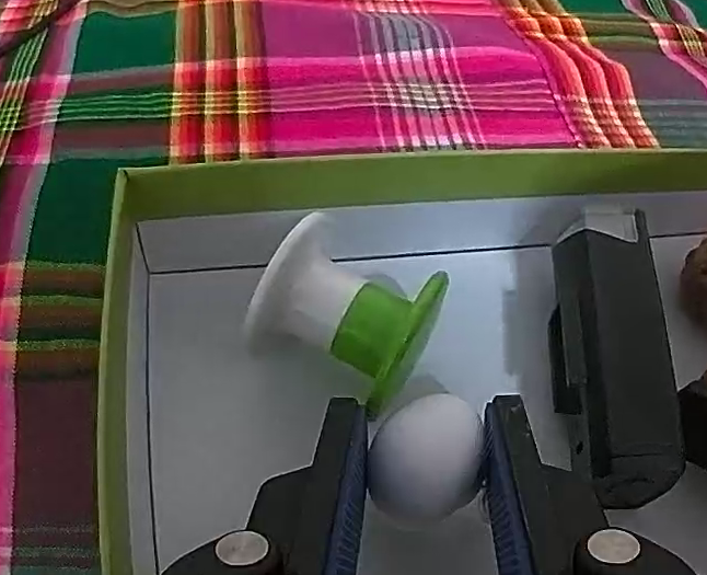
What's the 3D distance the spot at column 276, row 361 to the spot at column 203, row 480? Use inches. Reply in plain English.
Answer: Taking depth into account, the spot at column 276, row 361 and the spot at column 203, row 480 are 1.2 in apart.
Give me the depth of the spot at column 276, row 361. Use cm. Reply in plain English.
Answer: The z-distance from the camera to the spot at column 276, row 361 is 14.8 cm.
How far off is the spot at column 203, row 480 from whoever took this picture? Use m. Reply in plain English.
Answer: The depth of the spot at column 203, row 480 is 0.131 m.
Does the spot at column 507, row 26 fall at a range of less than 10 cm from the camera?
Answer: No.
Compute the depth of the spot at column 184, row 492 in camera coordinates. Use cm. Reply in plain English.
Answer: Seen from the camera, the spot at column 184, row 492 lies at a depth of 12.9 cm.
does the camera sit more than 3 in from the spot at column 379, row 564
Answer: Yes.
